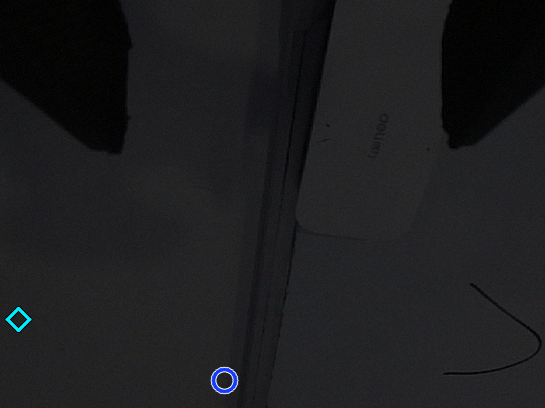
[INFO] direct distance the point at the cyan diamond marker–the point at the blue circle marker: 15.1cm
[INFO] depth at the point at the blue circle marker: 46.4cm
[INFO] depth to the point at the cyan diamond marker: 43.8cm
